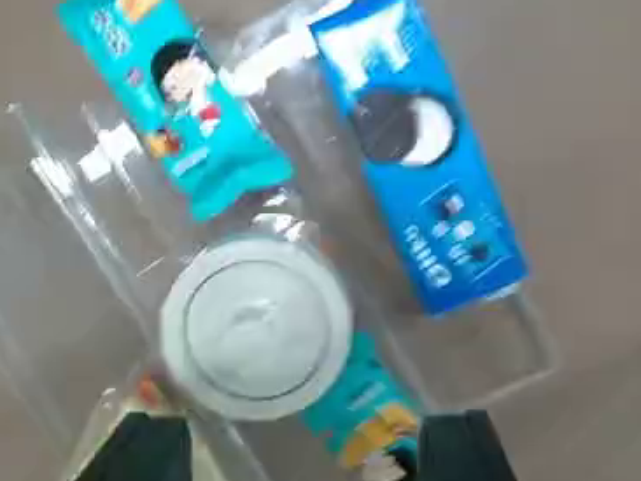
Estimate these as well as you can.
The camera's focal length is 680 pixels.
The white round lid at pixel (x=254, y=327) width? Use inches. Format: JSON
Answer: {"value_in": 3.1}
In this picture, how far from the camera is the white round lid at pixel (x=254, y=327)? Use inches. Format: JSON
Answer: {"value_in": 11.0}
